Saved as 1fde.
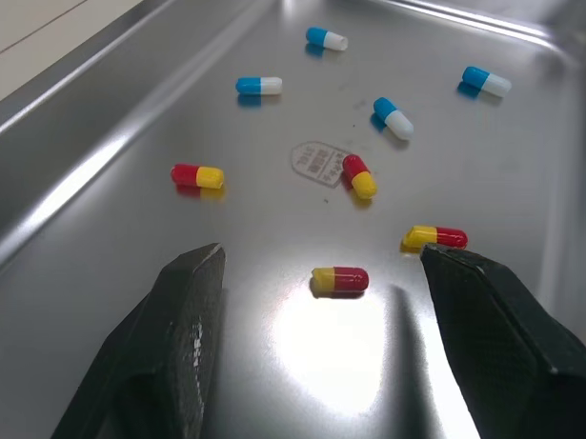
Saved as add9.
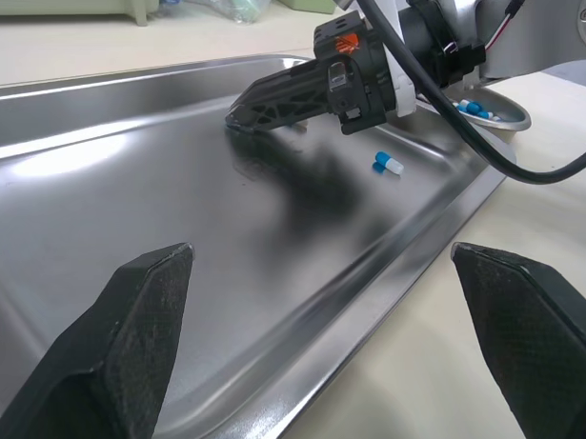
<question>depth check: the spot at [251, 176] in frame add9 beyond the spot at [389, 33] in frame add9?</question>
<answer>yes</answer>
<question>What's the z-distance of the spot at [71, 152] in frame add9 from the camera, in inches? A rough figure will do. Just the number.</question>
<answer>8</answer>
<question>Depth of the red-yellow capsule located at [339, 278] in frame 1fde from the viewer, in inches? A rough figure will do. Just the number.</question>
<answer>4</answer>
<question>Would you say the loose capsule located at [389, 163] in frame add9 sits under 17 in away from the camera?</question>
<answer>yes</answer>
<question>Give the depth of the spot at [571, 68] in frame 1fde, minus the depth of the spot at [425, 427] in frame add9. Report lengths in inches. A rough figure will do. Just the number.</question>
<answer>2</answer>
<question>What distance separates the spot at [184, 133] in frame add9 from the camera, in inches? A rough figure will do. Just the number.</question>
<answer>9</answer>
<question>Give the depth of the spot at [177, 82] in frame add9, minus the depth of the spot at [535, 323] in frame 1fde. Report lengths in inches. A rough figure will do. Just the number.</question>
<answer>8</answer>
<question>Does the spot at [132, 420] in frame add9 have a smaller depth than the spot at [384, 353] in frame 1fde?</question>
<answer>yes</answer>
